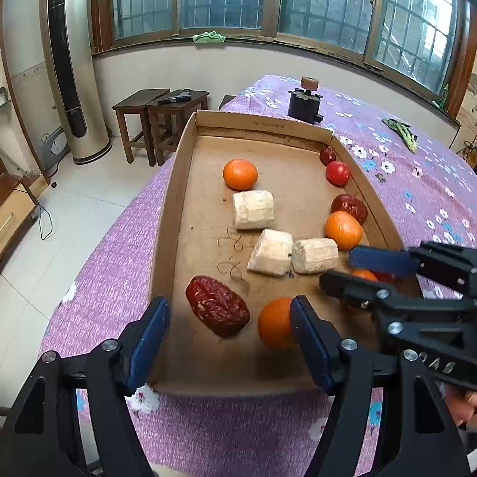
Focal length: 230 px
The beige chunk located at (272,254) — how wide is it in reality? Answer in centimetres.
2.6 cm
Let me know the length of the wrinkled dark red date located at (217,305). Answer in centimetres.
4.3 cm
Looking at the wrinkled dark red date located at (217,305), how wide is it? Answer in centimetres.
2.5 cm
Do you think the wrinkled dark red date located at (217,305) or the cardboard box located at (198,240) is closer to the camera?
the wrinkled dark red date
